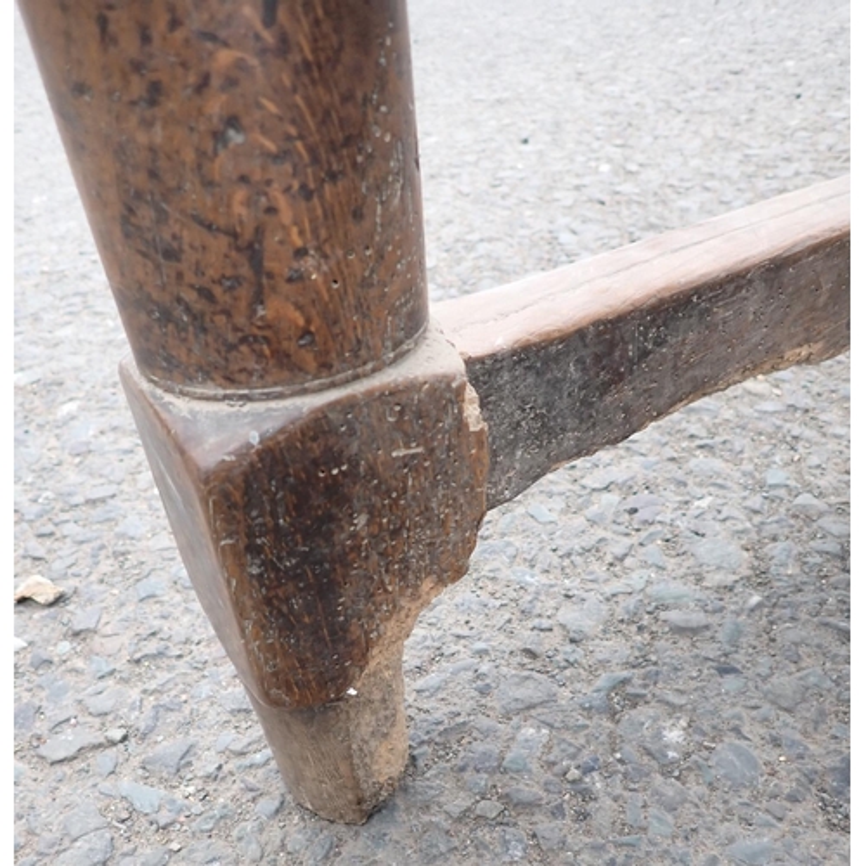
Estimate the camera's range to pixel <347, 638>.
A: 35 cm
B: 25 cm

A

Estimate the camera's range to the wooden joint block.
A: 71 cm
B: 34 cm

B

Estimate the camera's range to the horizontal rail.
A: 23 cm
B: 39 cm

B

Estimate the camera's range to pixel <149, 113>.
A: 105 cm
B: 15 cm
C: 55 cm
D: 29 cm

D

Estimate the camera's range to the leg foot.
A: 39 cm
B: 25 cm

A

